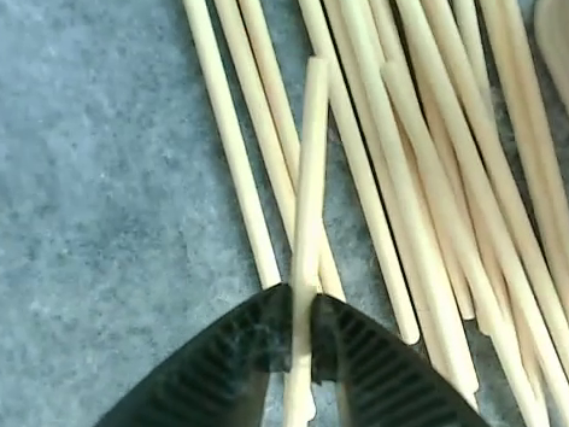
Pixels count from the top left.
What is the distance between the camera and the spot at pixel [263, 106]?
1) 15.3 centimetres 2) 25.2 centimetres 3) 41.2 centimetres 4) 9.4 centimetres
1
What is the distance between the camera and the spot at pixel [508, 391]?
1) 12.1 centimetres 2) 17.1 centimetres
2
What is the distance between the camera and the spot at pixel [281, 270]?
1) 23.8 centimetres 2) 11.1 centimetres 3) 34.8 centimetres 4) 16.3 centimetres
4
